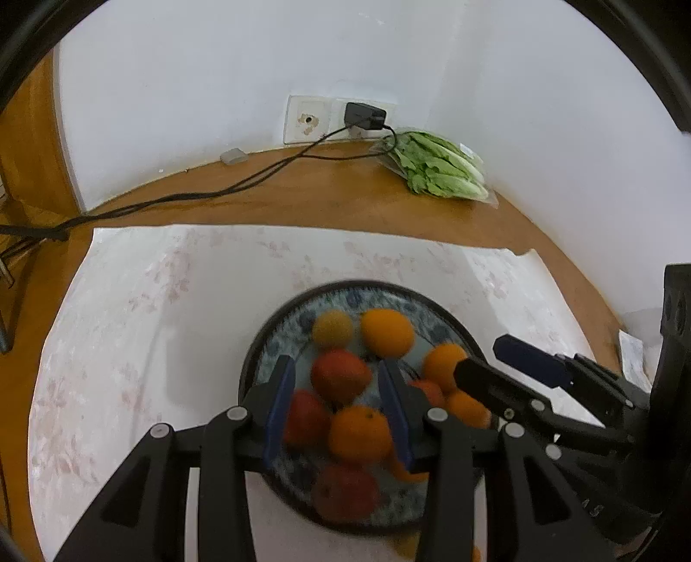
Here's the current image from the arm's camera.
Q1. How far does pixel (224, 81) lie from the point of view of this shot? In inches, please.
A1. It's about 9.6 inches away.

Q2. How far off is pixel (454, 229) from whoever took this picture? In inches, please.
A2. About 13.2 inches from the camera.

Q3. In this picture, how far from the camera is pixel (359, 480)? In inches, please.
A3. 4.0 inches or so.

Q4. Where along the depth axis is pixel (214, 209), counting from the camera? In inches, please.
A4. About 10.2 inches.

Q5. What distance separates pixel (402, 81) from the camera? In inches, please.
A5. Around 16.3 inches.

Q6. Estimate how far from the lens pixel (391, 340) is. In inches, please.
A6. Approximately 6.5 inches.

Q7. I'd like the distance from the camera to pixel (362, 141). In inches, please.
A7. Around 18.8 inches.

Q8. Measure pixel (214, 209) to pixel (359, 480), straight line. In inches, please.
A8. I'd say 11.0 inches.

